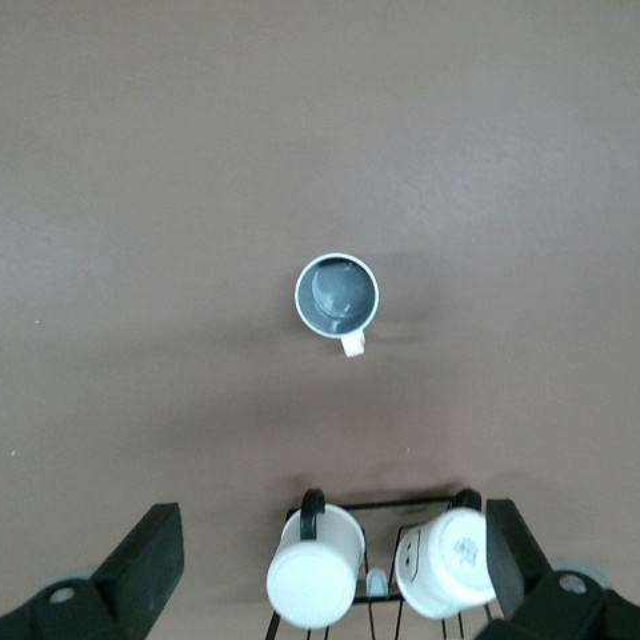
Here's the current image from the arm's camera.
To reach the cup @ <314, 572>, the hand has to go left.
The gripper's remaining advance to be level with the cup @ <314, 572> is 0.30 metres.
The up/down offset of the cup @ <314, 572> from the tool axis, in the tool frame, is 0.21 metres down.
